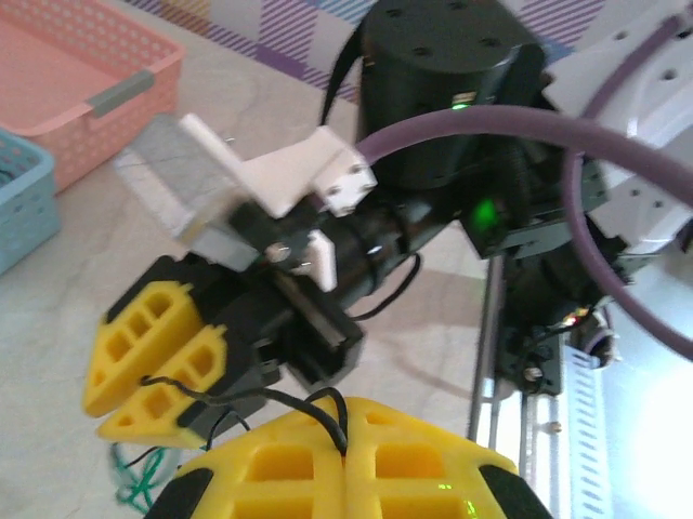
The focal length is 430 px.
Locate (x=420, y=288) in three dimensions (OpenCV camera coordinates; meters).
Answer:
(0.086, 0.029, 0.455)

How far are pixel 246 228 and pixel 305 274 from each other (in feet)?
0.182

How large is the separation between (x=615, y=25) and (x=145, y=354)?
0.650 meters

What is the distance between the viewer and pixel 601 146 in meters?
0.097

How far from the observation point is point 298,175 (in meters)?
0.117

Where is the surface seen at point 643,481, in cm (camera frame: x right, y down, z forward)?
(28.2, 20.6, 39.2)

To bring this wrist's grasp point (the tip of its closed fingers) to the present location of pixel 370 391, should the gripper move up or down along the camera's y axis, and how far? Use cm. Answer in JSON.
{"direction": "down", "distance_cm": 7.9}

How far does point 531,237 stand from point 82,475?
316 mm

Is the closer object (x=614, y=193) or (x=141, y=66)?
(x=614, y=193)

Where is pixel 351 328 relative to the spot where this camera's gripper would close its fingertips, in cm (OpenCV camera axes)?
(0.3, -0.9, 7.1)

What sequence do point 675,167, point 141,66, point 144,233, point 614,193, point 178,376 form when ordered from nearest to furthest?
point 675,167 < point 178,376 < point 614,193 < point 144,233 < point 141,66

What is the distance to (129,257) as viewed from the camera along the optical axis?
15.05 inches

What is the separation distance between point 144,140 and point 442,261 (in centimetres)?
40.6

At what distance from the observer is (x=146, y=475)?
0.285 meters

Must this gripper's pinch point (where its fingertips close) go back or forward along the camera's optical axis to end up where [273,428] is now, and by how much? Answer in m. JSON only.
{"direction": "back", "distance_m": 0.017}

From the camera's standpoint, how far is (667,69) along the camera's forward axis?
0.198 meters

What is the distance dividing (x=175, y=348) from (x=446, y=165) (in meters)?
0.136

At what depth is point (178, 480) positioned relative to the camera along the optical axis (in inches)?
2.40

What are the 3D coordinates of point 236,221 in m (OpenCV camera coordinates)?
(-0.029, -0.011, 0.118)

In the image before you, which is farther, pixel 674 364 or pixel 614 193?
pixel 674 364

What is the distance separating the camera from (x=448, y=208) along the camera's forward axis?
0.727 ft

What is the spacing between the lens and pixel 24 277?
0.345 m

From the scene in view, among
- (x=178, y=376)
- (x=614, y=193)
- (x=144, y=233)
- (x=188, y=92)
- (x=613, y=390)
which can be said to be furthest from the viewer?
(x=188, y=92)

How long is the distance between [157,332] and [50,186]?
243 millimetres

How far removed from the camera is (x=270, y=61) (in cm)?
70.7

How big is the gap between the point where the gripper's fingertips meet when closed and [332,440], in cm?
2.2

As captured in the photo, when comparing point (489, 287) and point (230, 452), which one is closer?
point (230, 452)
